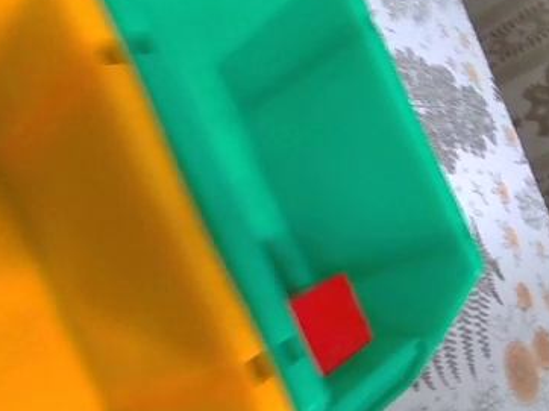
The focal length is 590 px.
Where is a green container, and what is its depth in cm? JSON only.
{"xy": [348, 117], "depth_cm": 23.0}
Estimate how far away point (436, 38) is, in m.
0.429
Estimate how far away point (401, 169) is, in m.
0.223
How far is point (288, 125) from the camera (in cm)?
25.1
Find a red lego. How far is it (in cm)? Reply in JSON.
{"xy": [331, 322], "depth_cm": 23.5}
